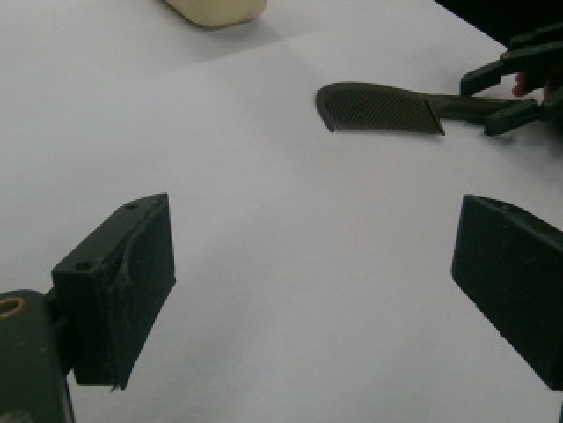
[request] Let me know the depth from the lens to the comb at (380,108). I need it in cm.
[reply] The depth is 30.1 centimetres.
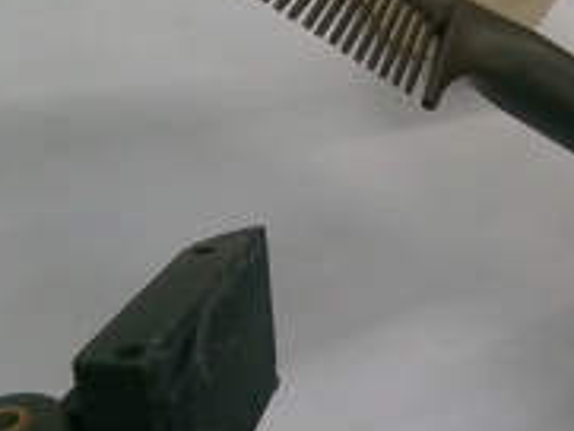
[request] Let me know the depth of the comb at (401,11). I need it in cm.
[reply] The depth is 14.5 centimetres.
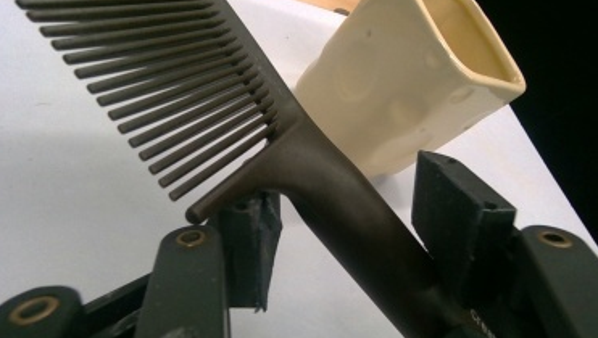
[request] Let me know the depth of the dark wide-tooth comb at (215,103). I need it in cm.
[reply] The depth is 8.9 centimetres.
